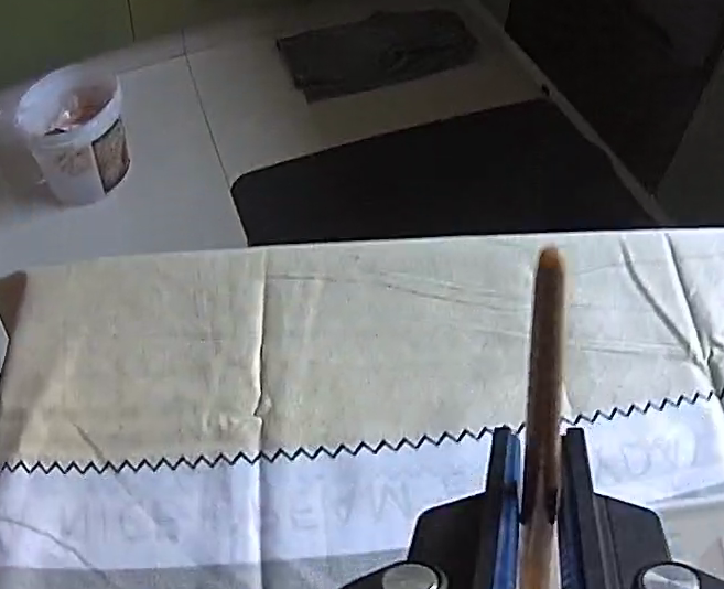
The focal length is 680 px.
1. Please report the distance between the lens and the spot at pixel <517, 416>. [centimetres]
Estimated at 34 centimetres.
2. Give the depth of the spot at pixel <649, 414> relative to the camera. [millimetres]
334 millimetres or so.
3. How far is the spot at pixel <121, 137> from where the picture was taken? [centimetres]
Somewhere near 138 centimetres.
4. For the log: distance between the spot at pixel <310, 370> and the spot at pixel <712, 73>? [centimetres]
Estimated: 99 centimetres.
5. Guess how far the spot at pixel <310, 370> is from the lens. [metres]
I'd say 0.35 metres.
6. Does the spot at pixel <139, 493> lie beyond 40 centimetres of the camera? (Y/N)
N
